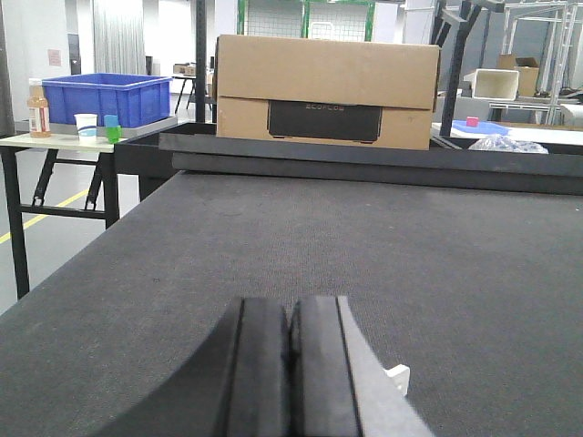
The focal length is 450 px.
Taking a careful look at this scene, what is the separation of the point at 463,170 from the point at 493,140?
0.90 metres

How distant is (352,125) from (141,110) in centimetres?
97.2

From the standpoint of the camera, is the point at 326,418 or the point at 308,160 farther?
the point at 308,160

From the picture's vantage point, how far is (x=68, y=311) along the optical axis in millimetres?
440

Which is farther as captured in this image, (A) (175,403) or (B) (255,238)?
(B) (255,238)

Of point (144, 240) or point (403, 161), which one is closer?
point (144, 240)

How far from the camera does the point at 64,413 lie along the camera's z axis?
31.0 centimetres

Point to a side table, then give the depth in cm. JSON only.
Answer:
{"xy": [56, 140], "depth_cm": 145.9}

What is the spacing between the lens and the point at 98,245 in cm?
60.2

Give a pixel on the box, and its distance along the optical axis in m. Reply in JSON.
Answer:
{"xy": [326, 91], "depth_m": 0.950}

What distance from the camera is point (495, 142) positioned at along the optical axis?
172.9 cm

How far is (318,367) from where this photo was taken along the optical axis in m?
0.08

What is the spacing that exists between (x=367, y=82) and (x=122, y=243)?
0.60m

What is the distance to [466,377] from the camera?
14.43 inches

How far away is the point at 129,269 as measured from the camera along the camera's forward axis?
0.53 metres

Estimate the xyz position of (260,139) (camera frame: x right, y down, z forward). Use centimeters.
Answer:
(-4.2, -12.4, 95.0)

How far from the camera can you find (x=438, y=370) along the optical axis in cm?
37.3

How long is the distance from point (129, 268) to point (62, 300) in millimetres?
88

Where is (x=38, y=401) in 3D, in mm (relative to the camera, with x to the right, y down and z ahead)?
(-172, 145, 321)
